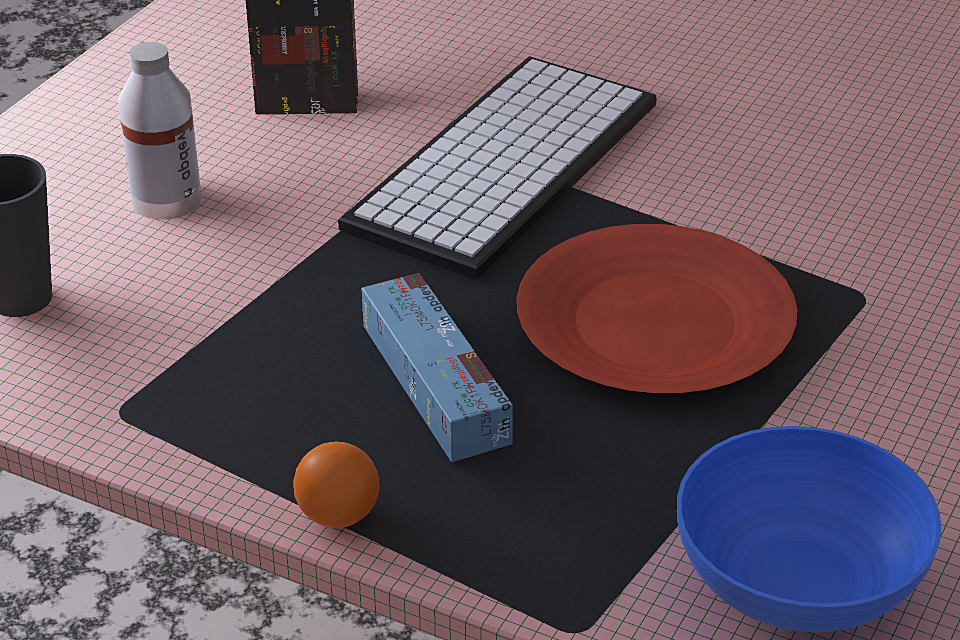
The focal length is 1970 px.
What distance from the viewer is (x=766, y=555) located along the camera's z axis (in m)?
1.286

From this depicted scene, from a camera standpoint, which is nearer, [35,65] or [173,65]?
[173,65]

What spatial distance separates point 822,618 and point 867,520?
0.428 feet

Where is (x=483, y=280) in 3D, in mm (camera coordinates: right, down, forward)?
(3, -31, 1532)

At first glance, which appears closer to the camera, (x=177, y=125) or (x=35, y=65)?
(x=177, y=125)

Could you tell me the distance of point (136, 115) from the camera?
1.543m

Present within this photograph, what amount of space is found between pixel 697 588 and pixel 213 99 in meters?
0.712

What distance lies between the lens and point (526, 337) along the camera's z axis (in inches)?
58.08

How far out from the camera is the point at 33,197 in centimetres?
143.8

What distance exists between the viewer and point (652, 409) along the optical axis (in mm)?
1409

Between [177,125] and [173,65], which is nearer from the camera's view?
[177,125]

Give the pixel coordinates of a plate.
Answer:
(656, 308)

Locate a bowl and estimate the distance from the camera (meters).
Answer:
[807, 527], 1.304 meters

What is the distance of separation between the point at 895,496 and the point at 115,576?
1285 millimetres

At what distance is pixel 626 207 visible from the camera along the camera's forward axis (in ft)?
5.284

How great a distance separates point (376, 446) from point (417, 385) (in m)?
0.053

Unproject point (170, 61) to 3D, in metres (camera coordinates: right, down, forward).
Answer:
(-0.282, -0.236, 1.801)

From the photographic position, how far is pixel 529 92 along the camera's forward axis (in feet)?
5.648

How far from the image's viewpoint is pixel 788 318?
57.56 inches
